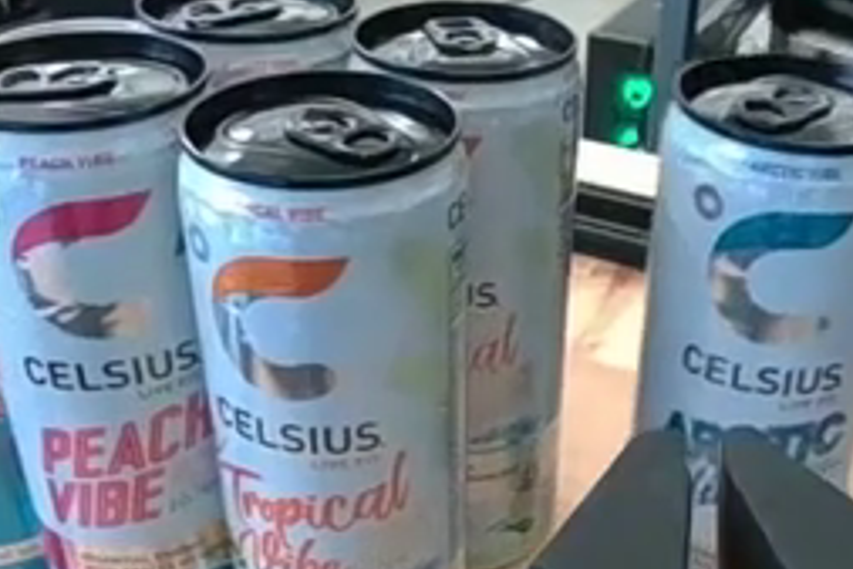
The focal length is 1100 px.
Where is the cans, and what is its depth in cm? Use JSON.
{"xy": [315, 358], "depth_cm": 21.1}
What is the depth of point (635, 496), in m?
0.087
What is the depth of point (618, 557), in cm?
7.6
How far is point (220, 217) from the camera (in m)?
0.200
